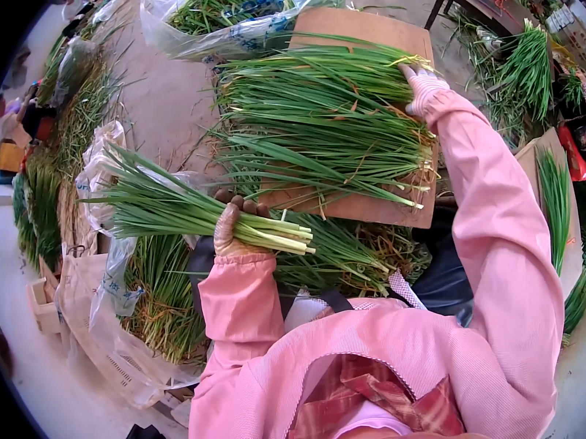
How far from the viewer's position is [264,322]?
1.012 ft

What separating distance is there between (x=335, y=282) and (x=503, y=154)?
0.454 metres

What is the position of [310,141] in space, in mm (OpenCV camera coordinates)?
(30, -143, 397)

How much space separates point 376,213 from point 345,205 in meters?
0.062

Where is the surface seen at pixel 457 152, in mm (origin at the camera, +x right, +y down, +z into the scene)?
(231, -98, 247)

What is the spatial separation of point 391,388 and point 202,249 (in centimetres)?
34.5

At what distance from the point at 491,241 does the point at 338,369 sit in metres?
0.235

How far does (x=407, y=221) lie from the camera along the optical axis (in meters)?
0.394

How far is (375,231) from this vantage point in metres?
0.541

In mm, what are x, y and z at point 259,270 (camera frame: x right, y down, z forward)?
(-47, 69, 303)

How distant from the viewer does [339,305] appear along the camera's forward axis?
37.2 centimetres

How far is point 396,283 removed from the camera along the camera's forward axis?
0.434 meters

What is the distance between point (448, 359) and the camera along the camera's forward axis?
5.08 inches

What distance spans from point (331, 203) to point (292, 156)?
11.0 cm

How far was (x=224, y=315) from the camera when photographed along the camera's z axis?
0.287 metres

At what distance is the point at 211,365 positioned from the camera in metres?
0.291

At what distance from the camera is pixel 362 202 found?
0.400 metres
